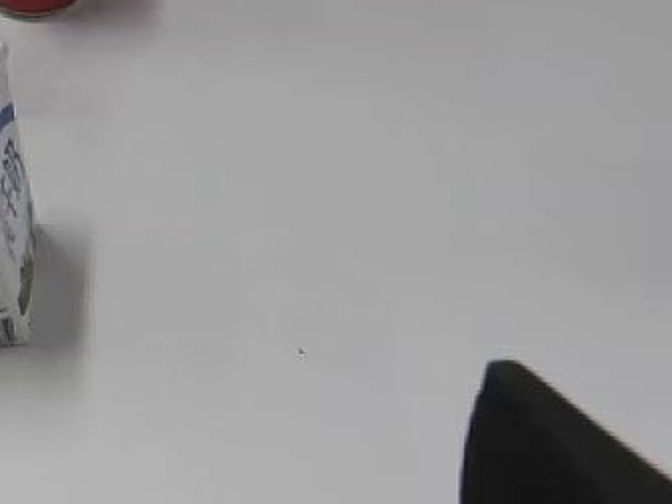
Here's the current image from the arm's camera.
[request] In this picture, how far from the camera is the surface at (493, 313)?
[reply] Approximately 41.6 cm.
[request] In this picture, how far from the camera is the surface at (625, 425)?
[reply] Approximately 39.3 cm.
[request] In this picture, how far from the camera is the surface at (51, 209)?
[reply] Approximately 41.3 cm.
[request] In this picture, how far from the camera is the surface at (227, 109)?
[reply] Approximately 46.5 cm.
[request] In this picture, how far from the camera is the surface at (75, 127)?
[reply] Approximately 44.4 cm.
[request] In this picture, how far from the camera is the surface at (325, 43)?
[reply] Approximately 50.4 cm.
